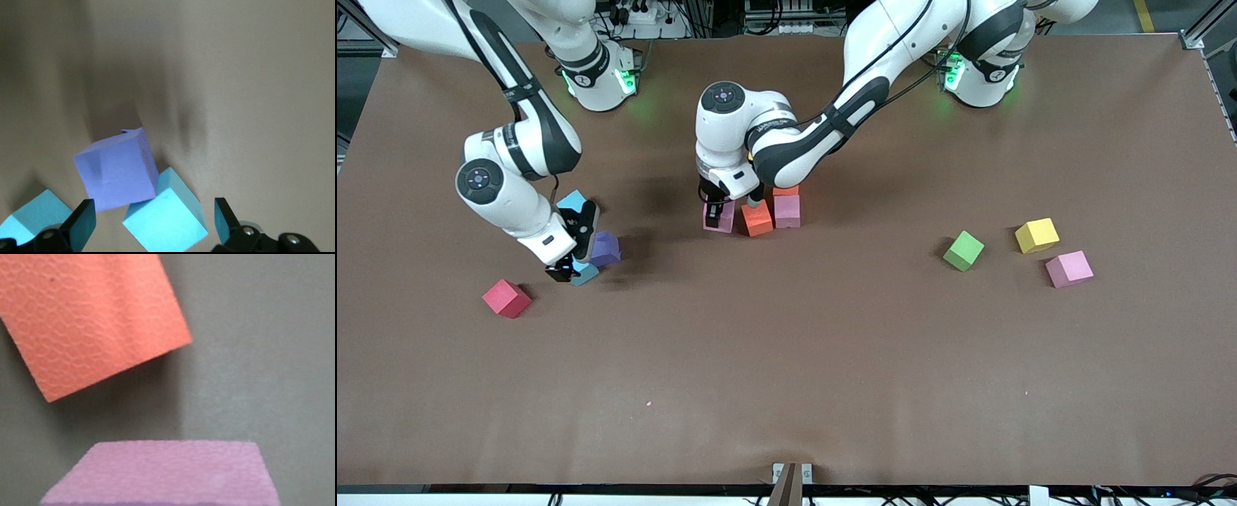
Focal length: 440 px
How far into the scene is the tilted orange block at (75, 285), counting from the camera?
15 centimetres.

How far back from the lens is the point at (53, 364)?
16 centimetres.

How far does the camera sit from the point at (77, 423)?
23 centimetres.

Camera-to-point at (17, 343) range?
16 centimetres.

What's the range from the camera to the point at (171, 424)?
24 centimetres.

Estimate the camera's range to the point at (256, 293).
22 centimetres.

